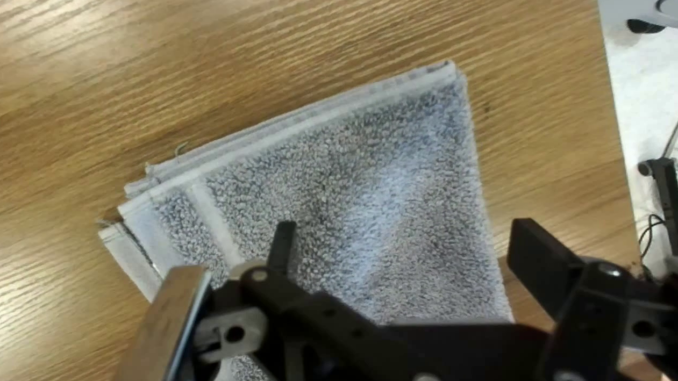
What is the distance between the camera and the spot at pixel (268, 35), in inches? 7.3 in
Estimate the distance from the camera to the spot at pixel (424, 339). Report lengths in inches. 3.5 in
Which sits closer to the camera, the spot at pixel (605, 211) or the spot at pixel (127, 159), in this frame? the spot at pixel (127, 159)
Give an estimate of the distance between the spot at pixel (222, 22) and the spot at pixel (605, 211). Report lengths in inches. 9.5 in
